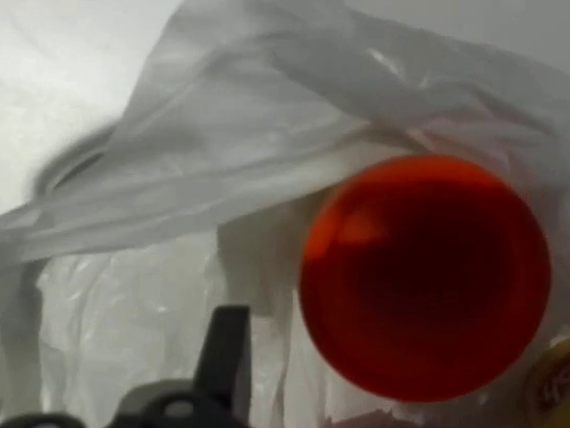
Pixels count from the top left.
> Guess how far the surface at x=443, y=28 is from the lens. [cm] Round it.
19
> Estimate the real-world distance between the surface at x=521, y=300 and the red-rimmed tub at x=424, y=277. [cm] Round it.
2
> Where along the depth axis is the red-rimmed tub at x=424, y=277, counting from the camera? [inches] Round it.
6
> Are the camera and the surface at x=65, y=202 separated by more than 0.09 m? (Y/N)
Y
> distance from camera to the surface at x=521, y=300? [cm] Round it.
15
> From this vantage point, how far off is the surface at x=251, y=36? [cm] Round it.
15
